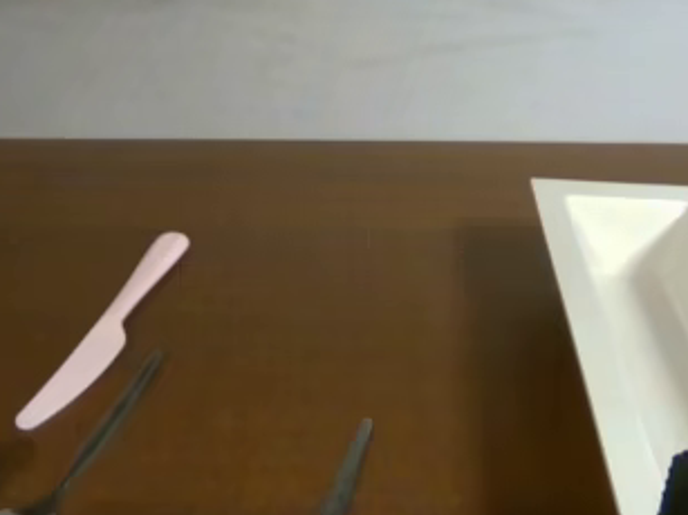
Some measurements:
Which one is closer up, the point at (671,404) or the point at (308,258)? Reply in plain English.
Of the point at (671,404) and the point at (308,258), the shallower in depth is the point at (671,404).
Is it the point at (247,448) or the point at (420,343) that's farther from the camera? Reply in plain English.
Ranking the point at (247,448) and the point at (420,343) by depth, the farther comes out as the point at (420,343).
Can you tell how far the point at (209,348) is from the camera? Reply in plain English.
The depth of the point at (209,348) is 38.3 cm.
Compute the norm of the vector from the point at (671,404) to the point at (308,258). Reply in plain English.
The distance separating the point at (671,404) and the point at (308,258) is roughly 21.9 cm.
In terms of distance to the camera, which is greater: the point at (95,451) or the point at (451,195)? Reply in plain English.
Of the point at (95,451) and the point at (451,195), the one with the larger depth is the point at (451,195).
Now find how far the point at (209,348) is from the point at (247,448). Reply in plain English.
The Euclidean distance from the point at (247,448) to the point at (209,348) measures 7.5 cm.
